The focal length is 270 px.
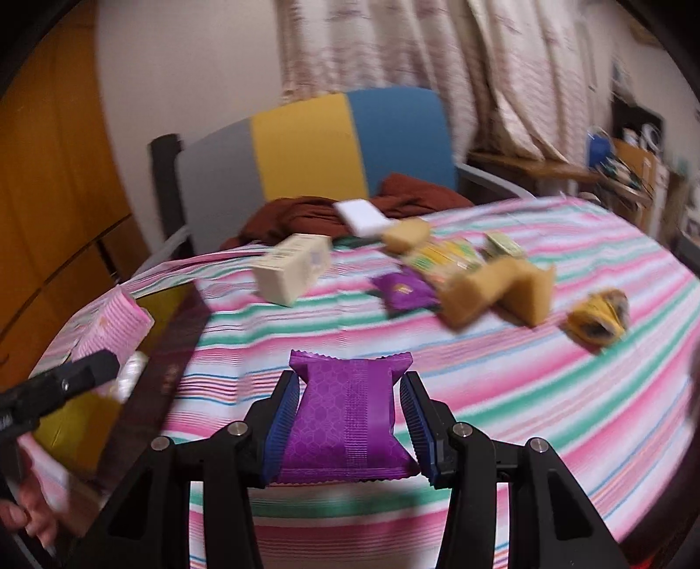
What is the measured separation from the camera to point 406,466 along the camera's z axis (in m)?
0.08

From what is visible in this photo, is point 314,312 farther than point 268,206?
No

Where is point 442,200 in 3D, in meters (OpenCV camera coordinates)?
(0.239, -0.267, 0.614)

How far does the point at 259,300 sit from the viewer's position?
330 millimetres

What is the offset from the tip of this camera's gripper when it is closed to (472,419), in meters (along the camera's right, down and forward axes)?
(0.088, 0.045, 0.037)

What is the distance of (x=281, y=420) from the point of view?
0.08m

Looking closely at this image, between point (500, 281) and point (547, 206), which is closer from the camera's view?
point (500, 281)

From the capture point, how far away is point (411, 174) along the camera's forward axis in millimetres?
910

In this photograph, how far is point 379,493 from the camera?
13.7 centimetres

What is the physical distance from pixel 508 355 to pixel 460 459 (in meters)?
0.18

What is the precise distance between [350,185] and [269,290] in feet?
2.46

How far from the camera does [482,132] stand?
979mm

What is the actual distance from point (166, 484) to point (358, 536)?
0.412 ft

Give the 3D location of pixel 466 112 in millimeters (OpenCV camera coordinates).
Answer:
(524, -863, 881)

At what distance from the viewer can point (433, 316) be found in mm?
261

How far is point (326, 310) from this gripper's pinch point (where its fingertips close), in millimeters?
172

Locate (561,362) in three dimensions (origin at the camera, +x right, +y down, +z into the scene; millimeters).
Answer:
(189, 50, 180)

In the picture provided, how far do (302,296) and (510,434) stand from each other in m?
0.27

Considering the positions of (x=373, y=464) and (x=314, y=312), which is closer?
(x=373, y=464)

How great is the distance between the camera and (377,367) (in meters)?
0.10

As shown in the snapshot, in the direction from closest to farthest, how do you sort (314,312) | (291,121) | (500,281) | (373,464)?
1. (373,464)
2. (500,281)
3. (314,312)
4. (291,121)

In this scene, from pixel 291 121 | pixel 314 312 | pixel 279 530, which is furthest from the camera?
pixel 291 121

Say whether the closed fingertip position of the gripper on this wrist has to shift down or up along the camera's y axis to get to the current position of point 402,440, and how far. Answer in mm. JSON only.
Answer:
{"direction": "down", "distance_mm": 54}

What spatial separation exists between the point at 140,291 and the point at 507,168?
1.27 meters

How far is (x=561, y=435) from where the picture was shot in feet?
0.43

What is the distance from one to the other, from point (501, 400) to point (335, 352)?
0.489ft

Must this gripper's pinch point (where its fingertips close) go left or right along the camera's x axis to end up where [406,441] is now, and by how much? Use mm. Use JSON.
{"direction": "right", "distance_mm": 38}
